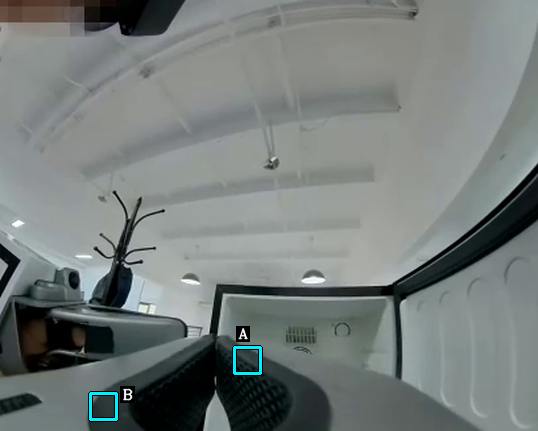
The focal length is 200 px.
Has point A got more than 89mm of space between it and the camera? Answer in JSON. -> {"estimate": false}
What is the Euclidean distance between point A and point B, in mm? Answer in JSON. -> {"estimate_mm": 46}
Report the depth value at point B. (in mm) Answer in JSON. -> {"estimate_mm": 22}
